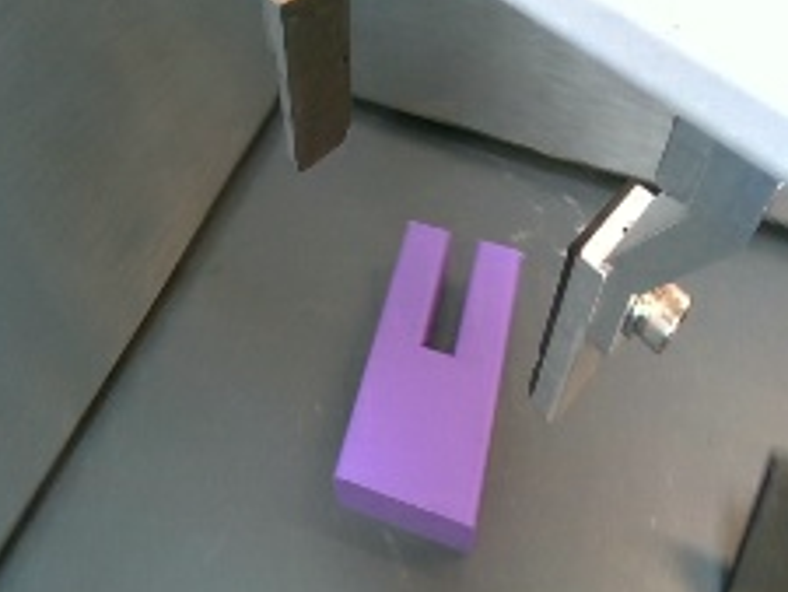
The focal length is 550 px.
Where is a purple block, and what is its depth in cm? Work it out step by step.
Position in the image: (415, 446)
Opposite edges: (366, 368), (495, 400)
Size in pixels = √((495 − 366)² + (400 − 368)²) = 133 px
True size ≈ 5.1 cm
Depth = focal length × true size ÷ size in pixels = 550 × 5.1 ÷ 133 = 21.1 cm
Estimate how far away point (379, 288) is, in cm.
26.1
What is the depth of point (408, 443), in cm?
20.2
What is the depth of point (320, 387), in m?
0.237
